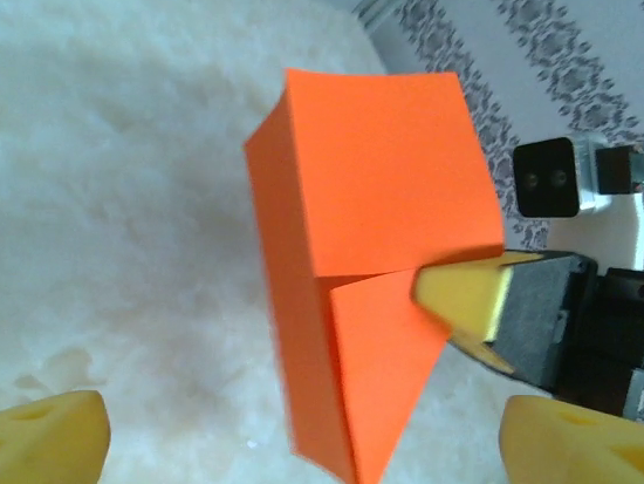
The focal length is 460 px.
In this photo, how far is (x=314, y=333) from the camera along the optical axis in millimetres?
200

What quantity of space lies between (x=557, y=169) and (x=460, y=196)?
0.06 m

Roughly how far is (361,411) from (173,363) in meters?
0.15

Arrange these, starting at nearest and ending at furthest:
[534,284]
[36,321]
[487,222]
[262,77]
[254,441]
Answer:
[534,284] → [487,222] → [36,321] → [254,441] → [262,77]

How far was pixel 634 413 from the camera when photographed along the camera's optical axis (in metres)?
0.20

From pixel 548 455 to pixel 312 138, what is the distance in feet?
0.50

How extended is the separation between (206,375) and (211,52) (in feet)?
1.06

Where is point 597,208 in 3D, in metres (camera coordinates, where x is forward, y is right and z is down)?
(0.229, 0.134, -0.016)

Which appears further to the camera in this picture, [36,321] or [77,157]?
[77,157]

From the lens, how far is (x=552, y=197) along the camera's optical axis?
242mm

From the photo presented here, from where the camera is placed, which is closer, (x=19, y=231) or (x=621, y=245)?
(x=621, y=245)

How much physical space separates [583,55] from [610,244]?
1.705ft

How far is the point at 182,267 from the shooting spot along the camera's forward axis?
1.066 ft

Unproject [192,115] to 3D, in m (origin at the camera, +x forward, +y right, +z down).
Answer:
(0.400, -0.114, -0.111)

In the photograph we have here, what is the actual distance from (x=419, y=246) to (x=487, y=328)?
45 millimetres

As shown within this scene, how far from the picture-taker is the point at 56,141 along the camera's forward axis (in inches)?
11.83

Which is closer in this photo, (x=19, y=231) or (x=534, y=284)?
(x=534, y=284)

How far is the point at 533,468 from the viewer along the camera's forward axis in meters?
0.09

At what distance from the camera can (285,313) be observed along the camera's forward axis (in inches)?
8.71

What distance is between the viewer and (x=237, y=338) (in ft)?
1.09

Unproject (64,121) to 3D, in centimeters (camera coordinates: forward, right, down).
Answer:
(31.1, -17.9, -8.4)

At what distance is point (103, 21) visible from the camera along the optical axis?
37.8cm

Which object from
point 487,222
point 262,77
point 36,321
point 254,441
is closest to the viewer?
point 487,222
